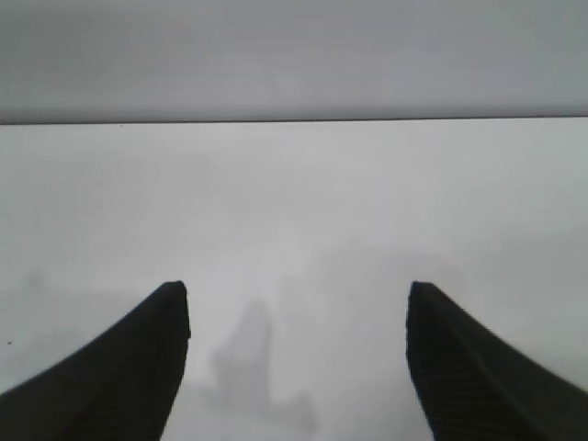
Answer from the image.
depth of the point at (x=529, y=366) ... 8.4 centimetres.
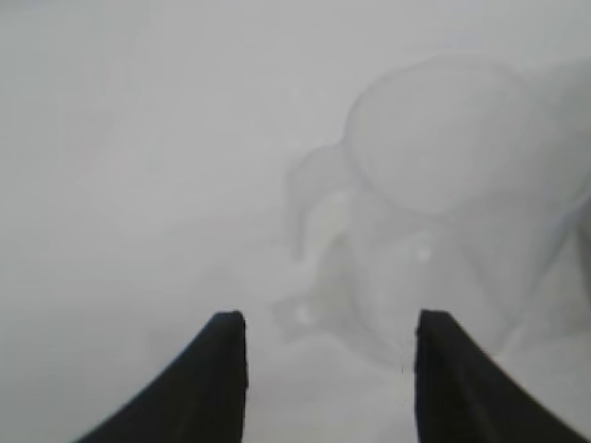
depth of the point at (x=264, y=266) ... 24.6 centimetres.
